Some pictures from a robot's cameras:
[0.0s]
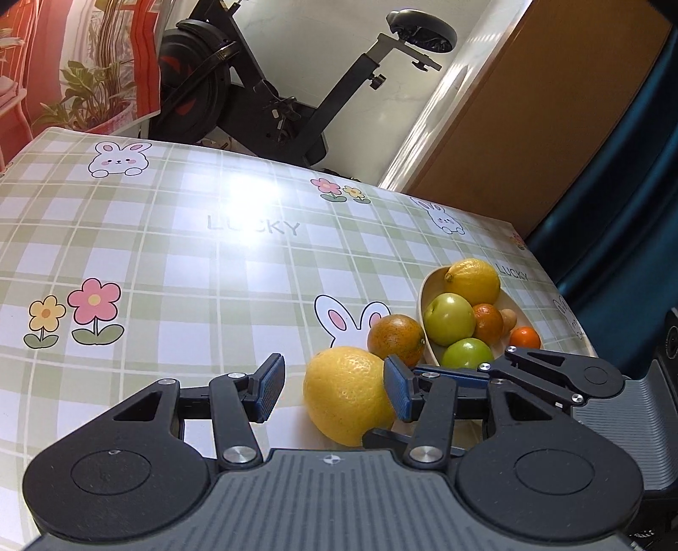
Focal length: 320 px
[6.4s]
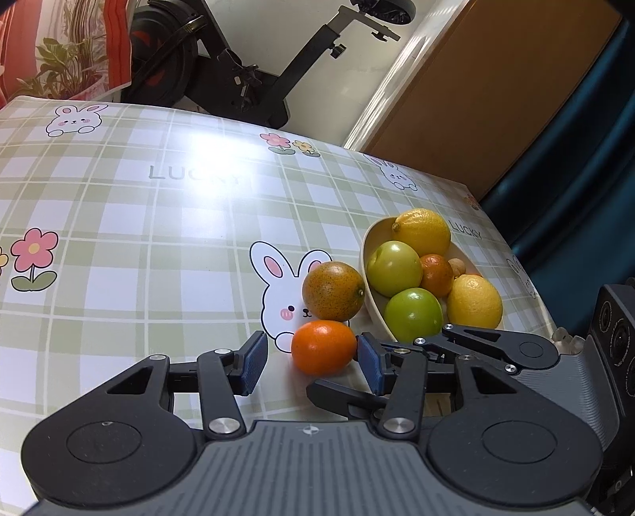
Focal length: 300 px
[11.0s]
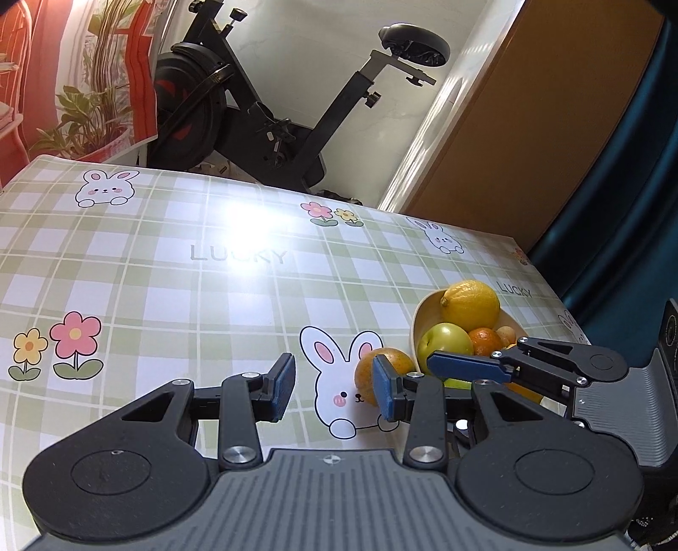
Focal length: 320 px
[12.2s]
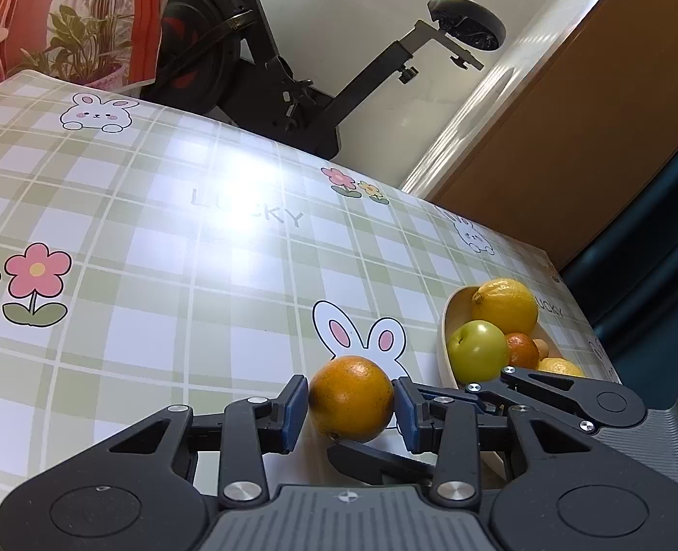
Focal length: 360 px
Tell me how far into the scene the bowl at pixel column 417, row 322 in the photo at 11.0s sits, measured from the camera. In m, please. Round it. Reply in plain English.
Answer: Close to 0.26 m.
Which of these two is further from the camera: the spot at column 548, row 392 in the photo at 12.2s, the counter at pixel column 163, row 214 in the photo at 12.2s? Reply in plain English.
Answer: The counter at pixel column 163, row 214 in the photo at 12.2s, by depth.
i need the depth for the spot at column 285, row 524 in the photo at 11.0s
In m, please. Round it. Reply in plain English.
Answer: I'd estimate 0.04 m.
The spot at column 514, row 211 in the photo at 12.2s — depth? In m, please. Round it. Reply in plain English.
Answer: It's about 0.62 m away.
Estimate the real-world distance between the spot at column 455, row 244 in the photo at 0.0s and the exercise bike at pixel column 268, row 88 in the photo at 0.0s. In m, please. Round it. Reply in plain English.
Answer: It's about 0.60 m.
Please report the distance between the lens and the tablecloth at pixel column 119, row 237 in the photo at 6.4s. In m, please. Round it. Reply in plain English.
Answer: 0.18 m from the camera.
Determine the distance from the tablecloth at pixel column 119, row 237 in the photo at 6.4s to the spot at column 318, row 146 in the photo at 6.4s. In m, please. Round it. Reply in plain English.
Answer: Around 0.29 m.
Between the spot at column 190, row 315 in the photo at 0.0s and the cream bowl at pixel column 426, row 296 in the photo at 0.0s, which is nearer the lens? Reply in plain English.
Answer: The closer one is the spot at column 190, row 315 in the photo at 0.0s.
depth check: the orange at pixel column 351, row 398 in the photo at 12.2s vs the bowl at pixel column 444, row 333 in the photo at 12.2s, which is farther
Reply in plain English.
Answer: The bowl is the farther one.
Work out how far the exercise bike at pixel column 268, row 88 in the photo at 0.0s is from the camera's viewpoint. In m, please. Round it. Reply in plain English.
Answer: 0.66 m, roughly.
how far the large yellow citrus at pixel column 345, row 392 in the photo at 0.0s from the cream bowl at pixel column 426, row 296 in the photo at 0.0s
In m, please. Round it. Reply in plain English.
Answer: About 0.15 m, straight-line.
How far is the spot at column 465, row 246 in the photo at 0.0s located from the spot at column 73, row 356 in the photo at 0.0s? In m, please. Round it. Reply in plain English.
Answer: I'd say 0.47 m.
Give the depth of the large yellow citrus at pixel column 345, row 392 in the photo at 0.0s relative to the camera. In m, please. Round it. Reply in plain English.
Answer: It's roughly 0.16 m from the lens.
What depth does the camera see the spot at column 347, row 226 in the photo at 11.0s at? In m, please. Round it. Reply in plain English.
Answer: 0.38 m or so.
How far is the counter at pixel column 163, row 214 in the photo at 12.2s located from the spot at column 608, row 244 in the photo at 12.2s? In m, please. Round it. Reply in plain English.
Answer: Roughly 0.73 m.
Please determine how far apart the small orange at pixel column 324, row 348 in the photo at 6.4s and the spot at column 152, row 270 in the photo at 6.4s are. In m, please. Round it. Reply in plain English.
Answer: Roughly 0.12 m.
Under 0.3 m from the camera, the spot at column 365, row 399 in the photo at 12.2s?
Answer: Yes
